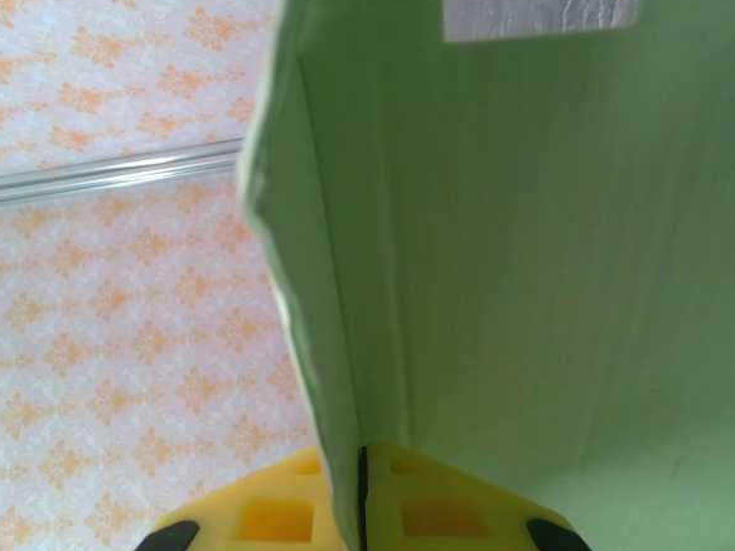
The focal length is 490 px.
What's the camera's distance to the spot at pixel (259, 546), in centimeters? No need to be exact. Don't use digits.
six centimetres
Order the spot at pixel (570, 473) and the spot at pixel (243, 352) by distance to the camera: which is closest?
the spot at pixel (570, 473)
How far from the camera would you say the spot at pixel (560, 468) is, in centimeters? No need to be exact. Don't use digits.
nine centimetres
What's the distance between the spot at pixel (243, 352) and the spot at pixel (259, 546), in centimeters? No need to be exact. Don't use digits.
sixty-two centimetres
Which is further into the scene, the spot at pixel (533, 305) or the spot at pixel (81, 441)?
the spot at pixel (81, 441)
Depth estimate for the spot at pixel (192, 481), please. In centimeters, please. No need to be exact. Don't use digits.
sixty-one centimetres
